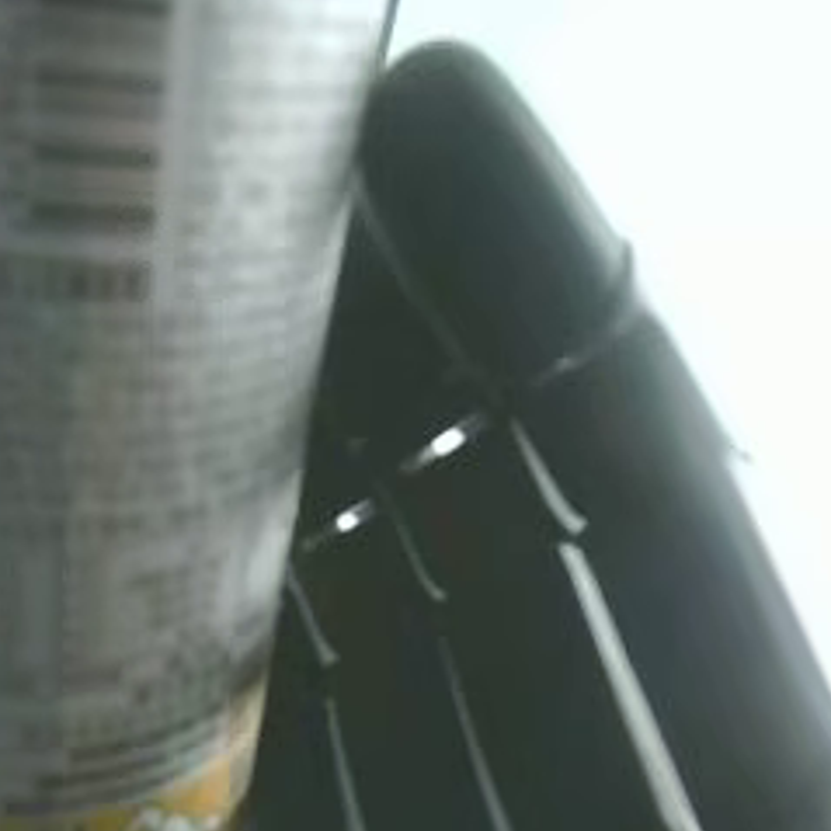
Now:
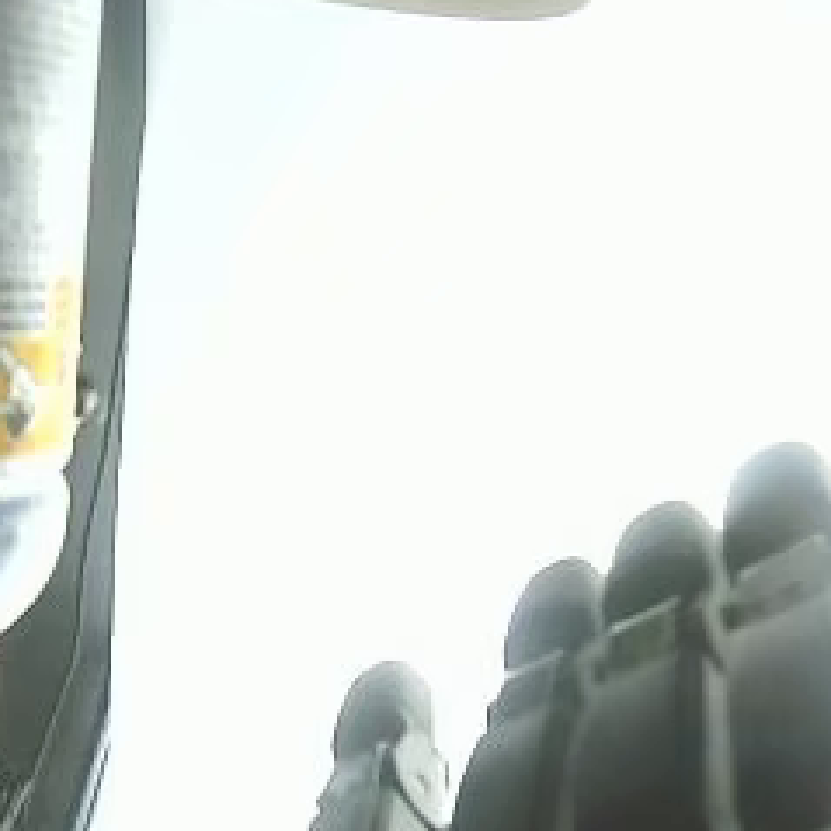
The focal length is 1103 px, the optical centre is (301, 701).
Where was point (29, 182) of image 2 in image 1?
moved
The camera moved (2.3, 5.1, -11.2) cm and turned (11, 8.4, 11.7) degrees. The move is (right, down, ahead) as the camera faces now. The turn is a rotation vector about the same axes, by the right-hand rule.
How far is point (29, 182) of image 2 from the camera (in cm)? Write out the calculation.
In image 1: it moved, so can't triangulate
Depth by eye ≈ 14.9 cm
